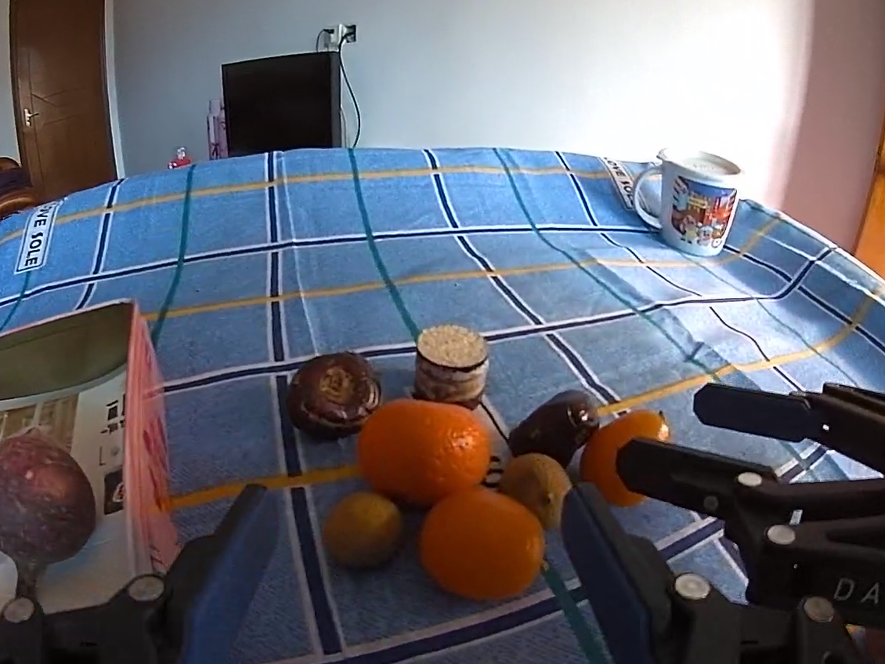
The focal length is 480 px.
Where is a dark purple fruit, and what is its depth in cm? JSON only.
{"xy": [555, 426], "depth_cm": 17.4}
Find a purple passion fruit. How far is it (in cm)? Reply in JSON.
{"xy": [31, 505], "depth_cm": 11.8}
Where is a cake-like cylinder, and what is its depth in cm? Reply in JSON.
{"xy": [452, 366], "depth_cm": 20.4}
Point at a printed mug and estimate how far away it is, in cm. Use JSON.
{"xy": [698, 199], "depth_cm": 39.1}
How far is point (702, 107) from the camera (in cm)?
87.7
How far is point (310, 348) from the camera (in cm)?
25.4
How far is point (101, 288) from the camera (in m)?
0.310
